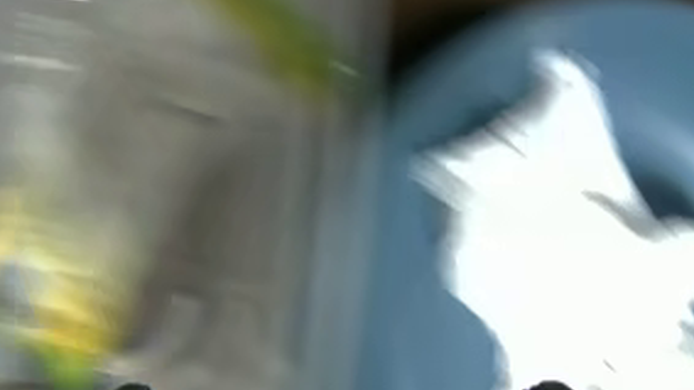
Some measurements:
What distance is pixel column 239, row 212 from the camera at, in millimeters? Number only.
235
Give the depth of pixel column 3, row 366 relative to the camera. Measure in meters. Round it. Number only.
0.22
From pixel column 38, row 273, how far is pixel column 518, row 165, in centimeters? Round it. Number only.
14
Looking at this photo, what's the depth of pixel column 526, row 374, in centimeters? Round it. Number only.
24
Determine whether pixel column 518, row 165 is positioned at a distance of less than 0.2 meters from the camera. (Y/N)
N
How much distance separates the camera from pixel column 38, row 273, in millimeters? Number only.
221
